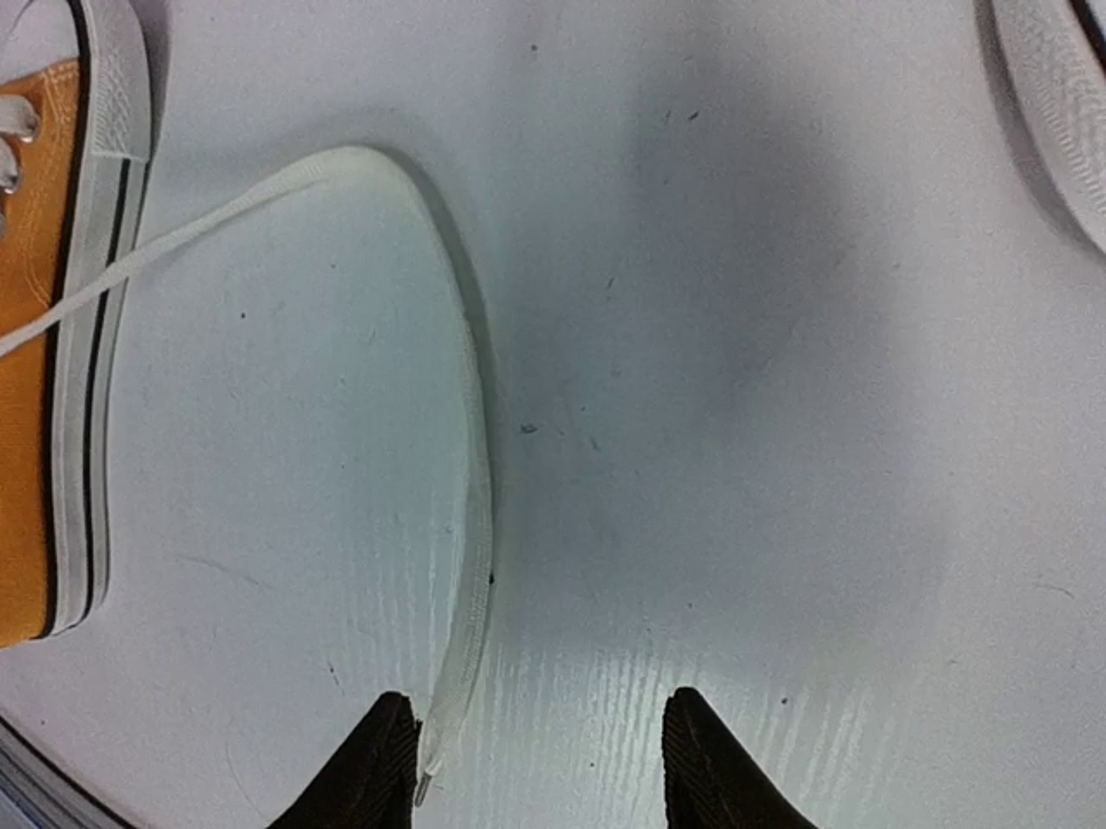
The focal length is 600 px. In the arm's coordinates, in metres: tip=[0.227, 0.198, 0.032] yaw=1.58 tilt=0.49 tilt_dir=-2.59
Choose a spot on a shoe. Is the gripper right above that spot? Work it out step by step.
Shoe: at (75, 85)
Spot straight below the gripper: (594, 632)
Gap right in the picture ≈ -0.157 m
Gap up in the picture ≈ 0.155 m
Picture right, in the arm's axes = (cos(yaw), sin(yaw)) = (cos(1.58), sin(1.58)) = (-0.009, 1.000)
Picture up, in the arm's axes = (-sin(yaw), cos(yaw)) = (-1.000, -0.009)
Move = gap right · picture right + gap up · picture up = -0.157 · (-0.009, 1.000) + 0.155 · (-1.000, -0.009) = (-0.154, -0.158) m
Goal = tip + move = (0.227, 0.198) + (-0.154, -0.158) = (0.073, 0.040) m
Length of the move = √((-0.154)² + (-0.158)²) = 0.221 m
Lined up (within 0.02 m)? 0.221 ≥ 0.02, so no
